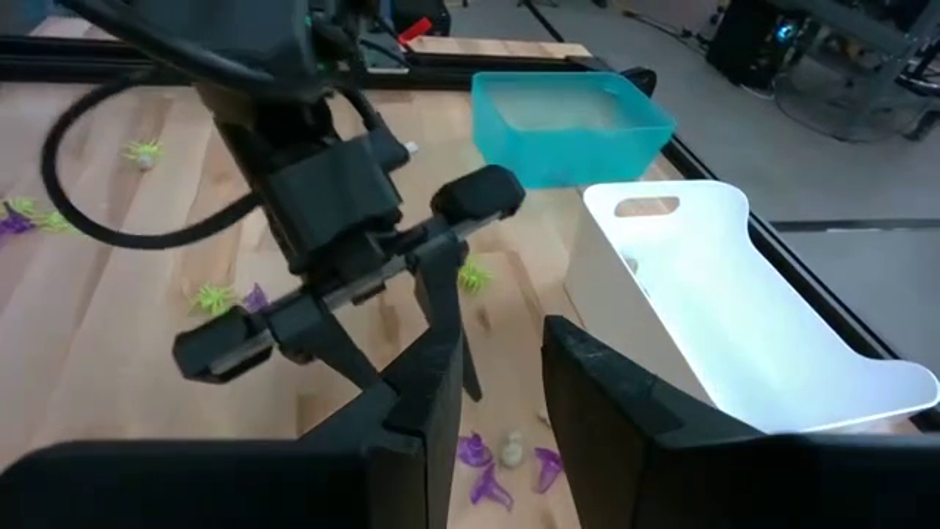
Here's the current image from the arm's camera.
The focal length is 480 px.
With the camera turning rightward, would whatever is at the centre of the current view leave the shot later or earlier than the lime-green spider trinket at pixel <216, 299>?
Later.
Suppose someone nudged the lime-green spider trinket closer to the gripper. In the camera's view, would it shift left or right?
Right.
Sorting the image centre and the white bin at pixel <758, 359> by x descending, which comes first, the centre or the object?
The object.
